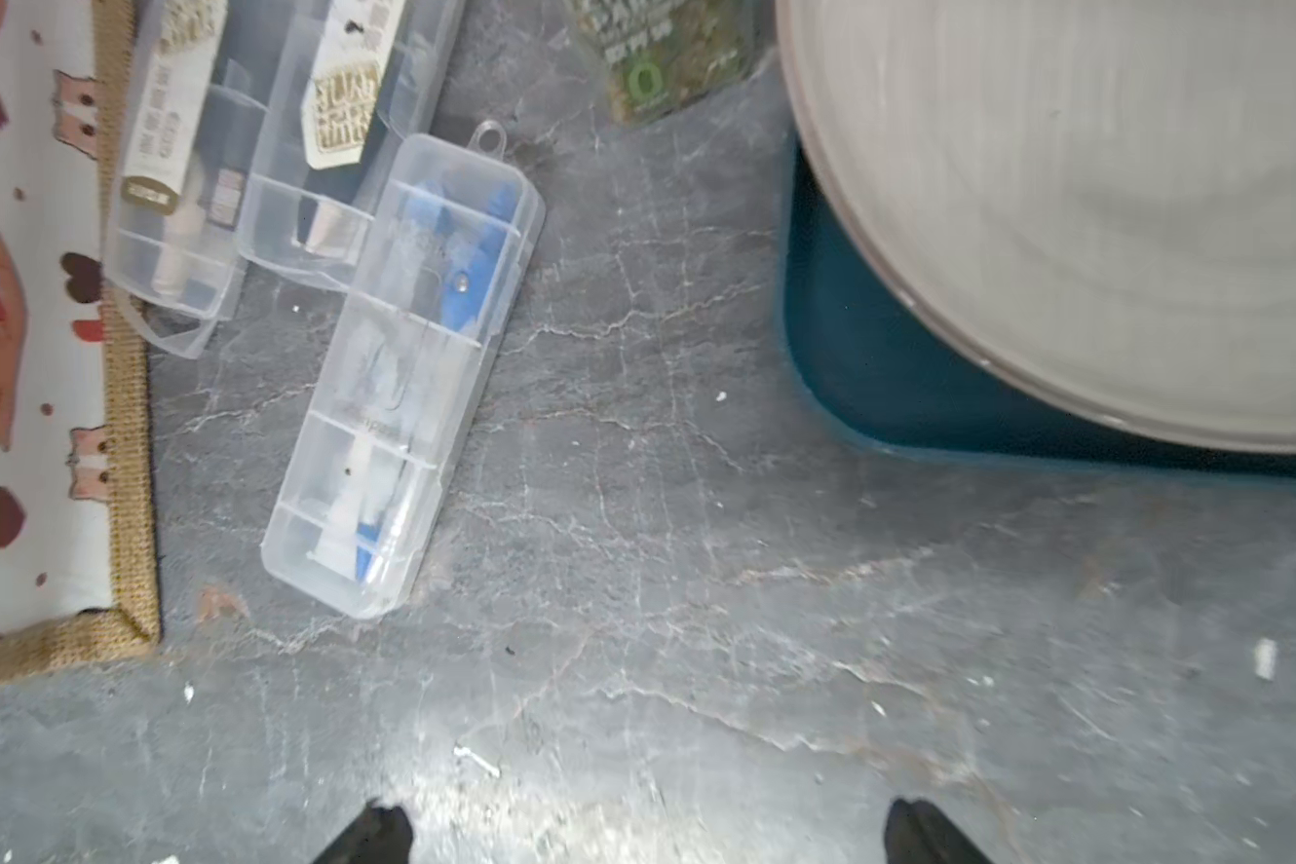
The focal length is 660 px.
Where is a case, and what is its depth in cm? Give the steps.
Pixel: (437, 269)
Edge pixels: (317, 598), (485, 124)
Apparent span = √((485 − 317)² + (598 − 124)²) = 503 px
True span ≈ 14.0 cm
Distance = focal length × true span / apparent span = 660 × 14.0 / 503 = 18.4 cm
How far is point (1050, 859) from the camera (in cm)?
16.5
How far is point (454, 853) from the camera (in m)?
0.196
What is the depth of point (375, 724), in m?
0.201
